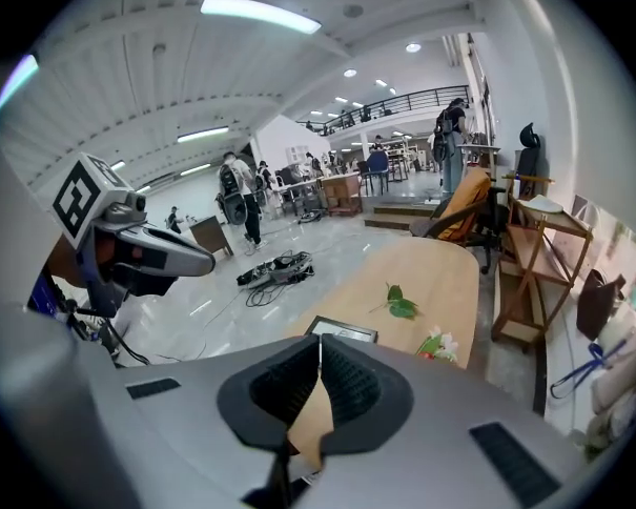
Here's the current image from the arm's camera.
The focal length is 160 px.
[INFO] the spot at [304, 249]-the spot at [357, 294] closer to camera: The spot at [357, 294].
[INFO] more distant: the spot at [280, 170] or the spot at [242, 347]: The spot at [280, 170].
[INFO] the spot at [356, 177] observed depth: 2.66 m.
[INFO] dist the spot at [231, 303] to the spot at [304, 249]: 1.11 m.
